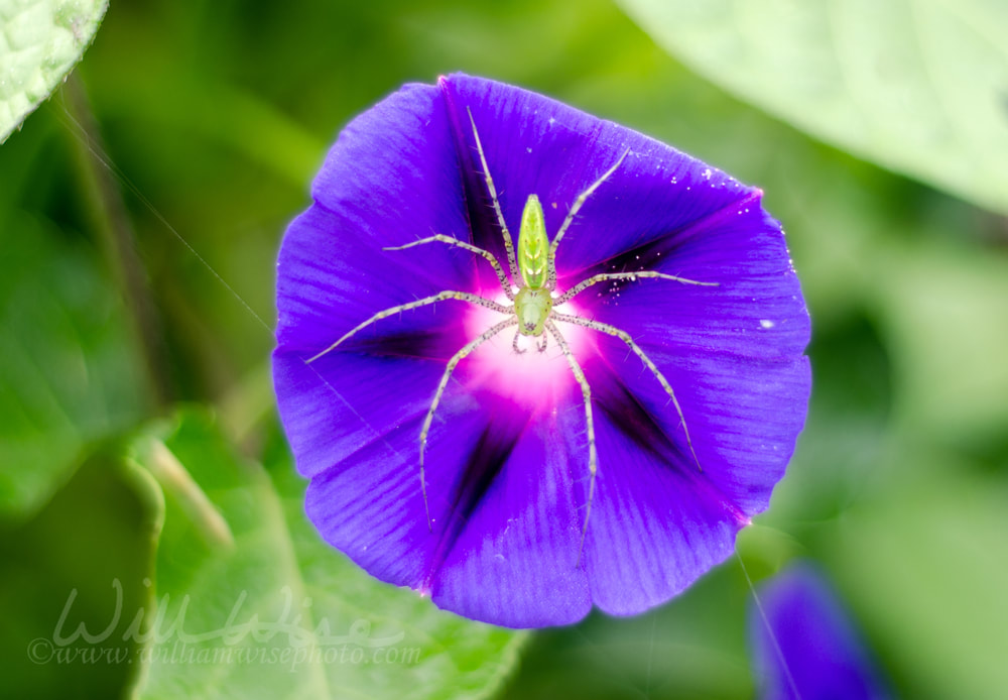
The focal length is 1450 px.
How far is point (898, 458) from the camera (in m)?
0.25
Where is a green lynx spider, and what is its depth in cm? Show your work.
Pixel: (529, 311)
Edges: (469, 113), (582, 549)
Apparent size = √((582 − 469)² + (549 − 113)²) = 450 px
Real size ≈ 5.1 cm
Depth = focal length × real size ÷ apparent size = 1450 × 5.1 ÷ 450 = 16.4 cm
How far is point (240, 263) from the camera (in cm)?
23.8
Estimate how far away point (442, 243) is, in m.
0.16
